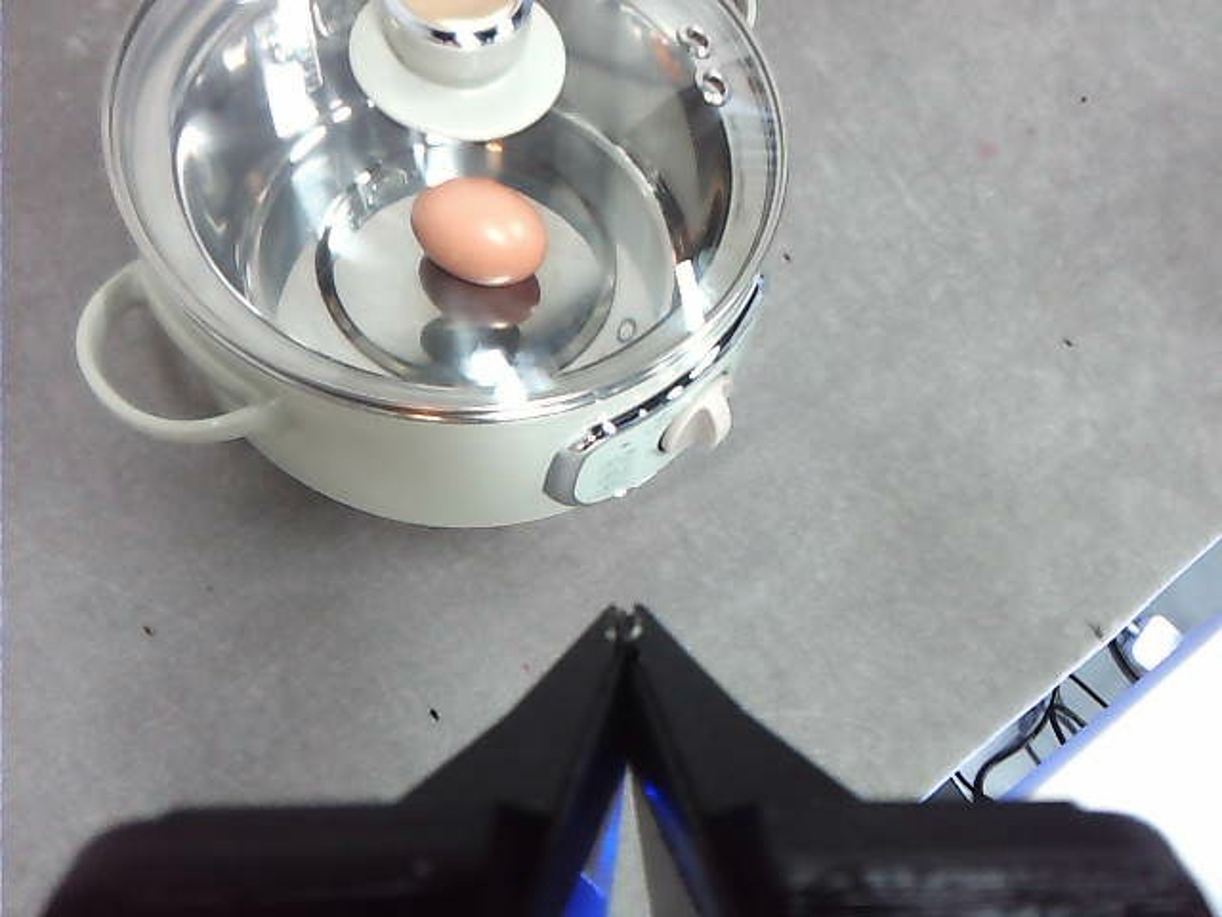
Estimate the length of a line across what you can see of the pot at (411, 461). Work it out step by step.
Physical span: about 21.9 cm
Edges: (128, 263), (760, 263)
Span in pixels = 760 - 128 = 632 px
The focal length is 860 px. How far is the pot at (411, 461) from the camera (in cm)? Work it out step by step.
Depth = focal length * physical span / span in pixels = 860 * 21.9 / 632 = 29.8 cm
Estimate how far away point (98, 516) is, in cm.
38.4
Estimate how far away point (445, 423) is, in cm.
27.7
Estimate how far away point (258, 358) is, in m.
0.28
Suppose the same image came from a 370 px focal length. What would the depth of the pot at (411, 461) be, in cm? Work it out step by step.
Depth = focal length * physical span / span in pixels = 370 * 21.9 / 632 = 12.8 cm
